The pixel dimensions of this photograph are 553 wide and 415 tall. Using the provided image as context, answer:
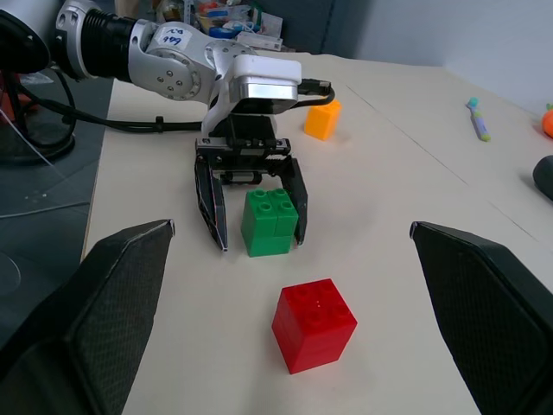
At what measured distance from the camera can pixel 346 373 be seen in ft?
0.627

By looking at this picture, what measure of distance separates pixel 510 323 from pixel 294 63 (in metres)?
0.204

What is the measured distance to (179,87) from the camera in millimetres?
300

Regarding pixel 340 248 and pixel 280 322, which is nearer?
pixel 280 322

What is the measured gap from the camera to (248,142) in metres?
0.263

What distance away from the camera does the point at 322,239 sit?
0.280m

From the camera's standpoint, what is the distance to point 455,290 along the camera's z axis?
78mm

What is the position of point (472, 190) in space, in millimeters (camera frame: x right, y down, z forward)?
(230, -17, 387)

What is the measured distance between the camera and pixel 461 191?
1.254 feet

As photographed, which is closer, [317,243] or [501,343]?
[501,343]

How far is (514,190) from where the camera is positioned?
0.405 m

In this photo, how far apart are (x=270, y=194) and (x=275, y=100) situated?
65 mm

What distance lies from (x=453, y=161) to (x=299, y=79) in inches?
12.12

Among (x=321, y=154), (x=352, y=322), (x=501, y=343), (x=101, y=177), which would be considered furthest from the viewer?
(x=321, y=154)

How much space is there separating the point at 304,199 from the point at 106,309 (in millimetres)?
220

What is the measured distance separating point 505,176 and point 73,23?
1.628 feet

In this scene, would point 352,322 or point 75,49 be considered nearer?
point 352,322

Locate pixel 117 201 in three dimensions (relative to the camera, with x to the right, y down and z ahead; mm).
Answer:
(-126, -4, 277)

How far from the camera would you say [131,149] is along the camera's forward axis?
339 millimetres

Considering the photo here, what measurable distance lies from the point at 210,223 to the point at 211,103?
11.8cm

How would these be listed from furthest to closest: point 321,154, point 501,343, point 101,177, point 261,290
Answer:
1. point 321,154
2. point 101,177
3. point 261,290
4. point 501,343

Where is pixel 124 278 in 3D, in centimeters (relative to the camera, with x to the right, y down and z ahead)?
(-3.0, 1.5, 6.9)

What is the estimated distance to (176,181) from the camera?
312 millimetres
